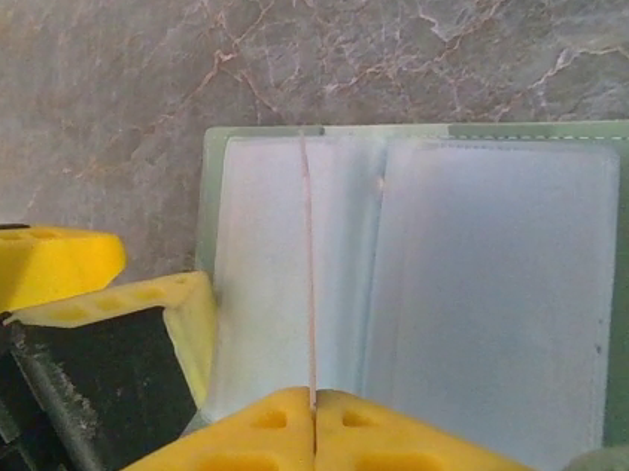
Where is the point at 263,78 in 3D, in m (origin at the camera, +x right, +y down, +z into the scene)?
(-0.017, -0.053, 0.194)

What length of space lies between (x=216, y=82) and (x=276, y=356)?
105mm

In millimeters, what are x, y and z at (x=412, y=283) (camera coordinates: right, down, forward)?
(23, 11, 137)

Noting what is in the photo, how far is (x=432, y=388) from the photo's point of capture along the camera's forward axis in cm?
13.3

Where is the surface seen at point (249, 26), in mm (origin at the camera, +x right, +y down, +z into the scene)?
(-23, -74, 201)

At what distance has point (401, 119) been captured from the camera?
0.148 m

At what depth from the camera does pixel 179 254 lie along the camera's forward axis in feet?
0.768

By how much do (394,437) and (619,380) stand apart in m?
0.056

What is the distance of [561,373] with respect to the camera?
11.1 centimetres

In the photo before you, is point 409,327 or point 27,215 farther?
point 27,215

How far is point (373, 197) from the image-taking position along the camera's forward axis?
0.491ft

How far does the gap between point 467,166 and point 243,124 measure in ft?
0.321

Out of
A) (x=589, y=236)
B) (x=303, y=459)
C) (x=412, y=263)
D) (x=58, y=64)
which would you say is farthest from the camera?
(x=58, y=64)

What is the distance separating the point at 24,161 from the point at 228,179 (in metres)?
0.280

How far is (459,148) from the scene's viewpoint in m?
0.131

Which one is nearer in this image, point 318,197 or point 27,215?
point 318,197

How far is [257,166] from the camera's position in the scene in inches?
7.06

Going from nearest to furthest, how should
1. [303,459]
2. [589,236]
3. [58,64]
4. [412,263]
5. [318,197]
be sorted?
1. [303,459]
2. [589,236]
3. [412,263]
4. [318,197]
5. [58,64]

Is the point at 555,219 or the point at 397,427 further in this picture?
the point at 555,219

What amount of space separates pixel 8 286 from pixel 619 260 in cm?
19.4

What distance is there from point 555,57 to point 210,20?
5.69 inches

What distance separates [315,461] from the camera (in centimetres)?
7.0

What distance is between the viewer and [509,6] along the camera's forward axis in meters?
0.126
